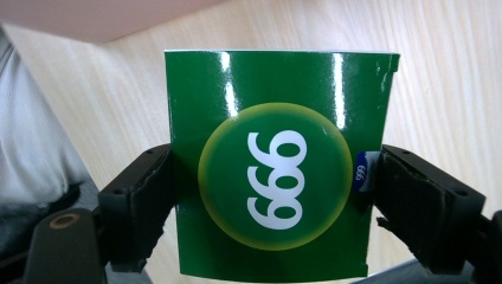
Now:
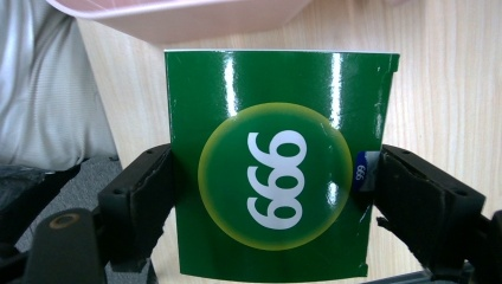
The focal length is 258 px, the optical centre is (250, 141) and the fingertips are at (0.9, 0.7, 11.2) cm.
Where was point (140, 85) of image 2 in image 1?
[95, 94]
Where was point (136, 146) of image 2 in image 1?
[107, 162]
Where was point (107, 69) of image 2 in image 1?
[53, 81]
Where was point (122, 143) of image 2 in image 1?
[91, 162]
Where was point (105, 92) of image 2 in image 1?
[59, 109]
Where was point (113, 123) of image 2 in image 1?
[76, 142]
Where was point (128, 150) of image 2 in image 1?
[99, 169]
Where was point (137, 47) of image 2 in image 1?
[82, 51]
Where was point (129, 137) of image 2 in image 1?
[97, 154]
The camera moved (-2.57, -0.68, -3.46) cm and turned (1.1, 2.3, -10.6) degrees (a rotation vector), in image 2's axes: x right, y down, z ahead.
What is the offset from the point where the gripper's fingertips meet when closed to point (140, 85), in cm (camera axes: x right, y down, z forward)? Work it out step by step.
In image 1: (95, 94)
Lens distortion: small
Without the rotation = (95, 94) rotated by (-1.1, -2.3, 10.6) degrees = (93, 69)
Parallax in x = 93 - 140 = -47 px
Pixels from centre = 93 - 250 = -157 px
Depth = (focal length * move right - pixels from centre * move ahead) / parallax = (258 * (-2.57) - (-157) * (-3.46)) / (-47) = (-663.06 - 543.22) / (-47) = -1206.28 / (-47) = 25.7 cm
Right of the camera = (x - centre x) * depth / focal length = (140 - 250) * 25.7 / 258 = -11.0 cm
Down from the camera = (y - centre y) * depth / focal length = (85 - 141) * 25.7 / 258 = -5.6 cm
Offset = (right, down, depth) - fingertips = (-11.0, -5.6, 25.7) - (0.9, 0.7, 11.2) = (-11.9, -6.3, 14.5) cm
Between the fingers? no
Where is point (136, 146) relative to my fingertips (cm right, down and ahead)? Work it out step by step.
In image 1: (107, 162)
Lens distortion: small
Without the rotation = (107, 162) rotated by (-1.1, -2.3, 10.6) degrees = (91, 139)
Parallax in x = 91 - 136 = -45 px
Pixels from centre = 91 - 250 = -159 px
Depth = (focal length * move right - pixels from centre * move ahead) / parallax = (258 * (-2.57) - (-159) * (-3.46)) / (-45) = (-663.06 - 550.14) / (-45) = -1213.2 / (-45) = 27.0 cm
Right of the camera = (x - centre x) * depth / focal length = (136 - 250) * 27.0 / 258 = -11.9 cm
Down from the camera = (y - centre y) * depth / focal length = (146 - 141) * 27.0 / 258 = 0.5 cm
Offset = (right, down, depth) - fingertips = (-11.9, 0.5, 27.0) - (0.9, 0.7, 11.2) = (-12.8, -0.2, 15.8) cm
Between the fingers? no
